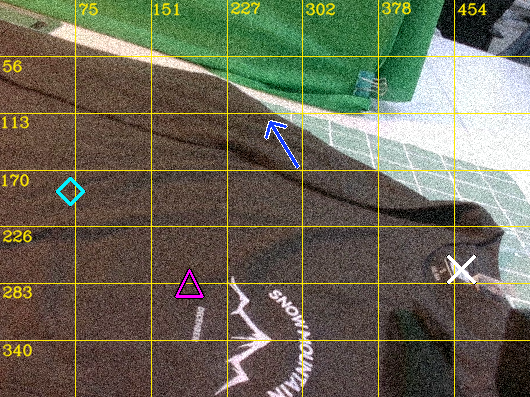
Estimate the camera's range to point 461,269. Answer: 43.8 cm
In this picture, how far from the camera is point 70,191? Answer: 38.4 cm
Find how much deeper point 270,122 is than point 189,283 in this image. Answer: 22.3 cm
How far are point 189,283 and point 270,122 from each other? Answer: 26.8 cm
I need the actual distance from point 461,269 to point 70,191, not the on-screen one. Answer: 31.9 cm
